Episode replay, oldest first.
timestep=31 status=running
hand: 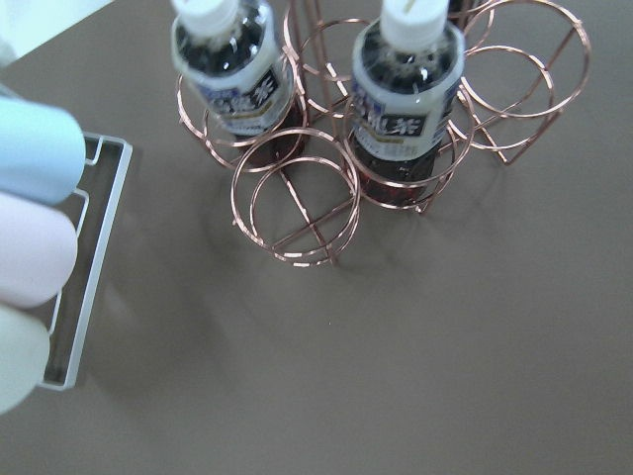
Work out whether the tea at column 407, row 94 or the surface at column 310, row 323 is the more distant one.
The surface at column 310, row 323.
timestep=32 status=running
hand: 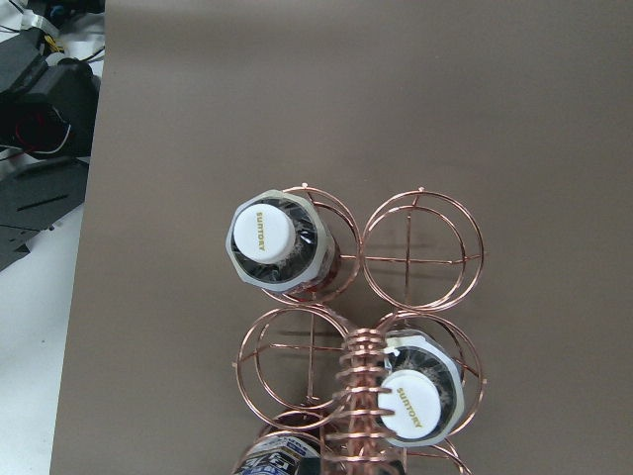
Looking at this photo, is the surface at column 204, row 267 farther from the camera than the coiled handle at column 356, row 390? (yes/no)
Yes.
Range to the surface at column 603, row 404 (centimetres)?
Roughly 43.6 cm.
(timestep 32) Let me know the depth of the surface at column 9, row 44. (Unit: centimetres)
Roughly 49.6 cm.
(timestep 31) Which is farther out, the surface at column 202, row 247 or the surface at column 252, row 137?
The surface at column 202, row 247.
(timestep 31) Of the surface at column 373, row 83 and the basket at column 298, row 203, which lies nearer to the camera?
The surface at column 373, row 83.
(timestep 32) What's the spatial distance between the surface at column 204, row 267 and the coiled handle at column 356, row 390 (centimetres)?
Roughly 24.7 cm.
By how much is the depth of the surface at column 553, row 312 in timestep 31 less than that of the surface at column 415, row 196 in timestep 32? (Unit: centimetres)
7.1 cm.
